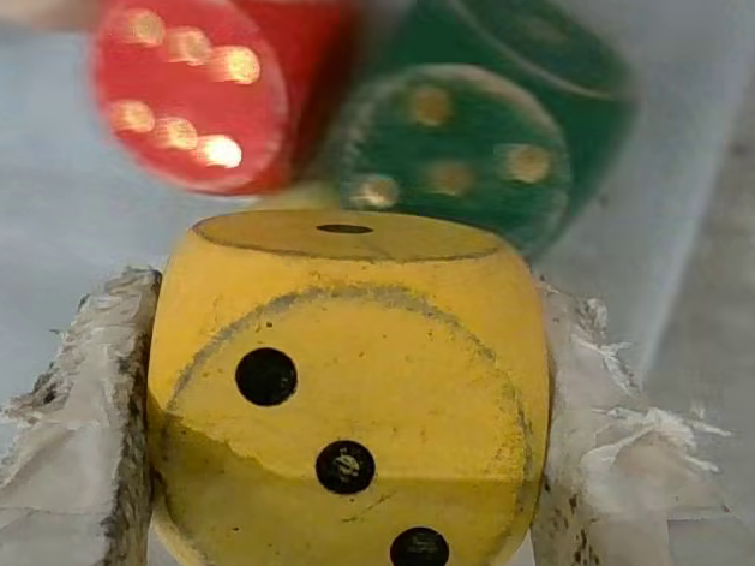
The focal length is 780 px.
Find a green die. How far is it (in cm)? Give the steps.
Pixel: (484, 24)
Edge pixels: (414, 3), (616, 150)
Apparent size = sqrt((616 - 414)^2 + (150 - 3)^2) = 250 px
Physical size: about 5.0 cm
Depth = focal length * physical size / apparent size = 780 * 5.0 / 250 = 15.6 cm
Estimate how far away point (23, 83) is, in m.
0.252
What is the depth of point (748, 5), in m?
0.166
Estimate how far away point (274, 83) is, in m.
0.164
